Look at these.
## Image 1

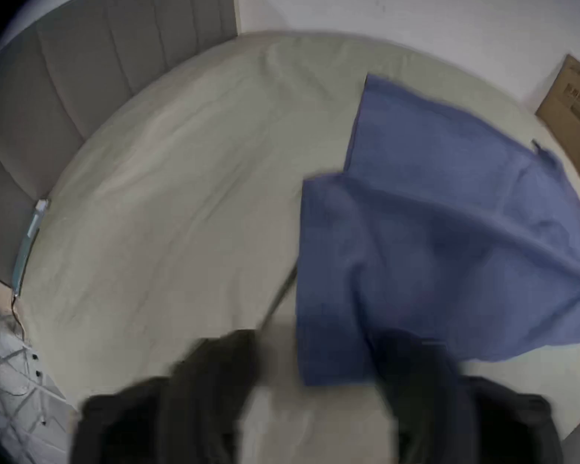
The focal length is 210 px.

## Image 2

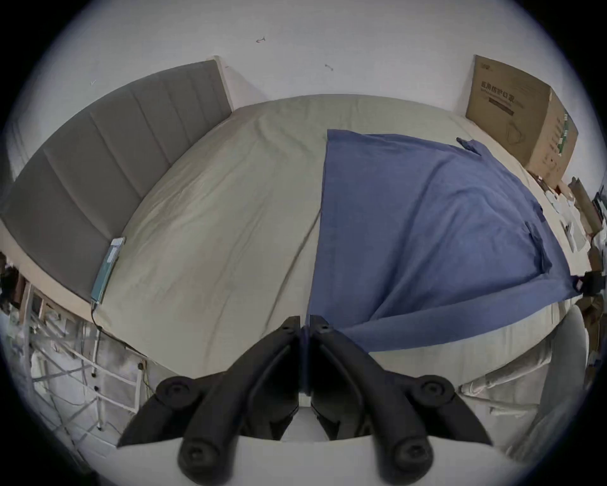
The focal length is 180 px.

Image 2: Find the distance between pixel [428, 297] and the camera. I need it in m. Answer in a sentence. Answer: It's roughly 0.152 m from the lens.
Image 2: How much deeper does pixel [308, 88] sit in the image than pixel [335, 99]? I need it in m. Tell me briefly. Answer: Approximately 0.105 m.
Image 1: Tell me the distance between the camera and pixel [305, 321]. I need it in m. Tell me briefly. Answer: 0.108 m.
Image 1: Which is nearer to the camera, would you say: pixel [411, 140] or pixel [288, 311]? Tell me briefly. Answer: Going with pixel [288, 311].
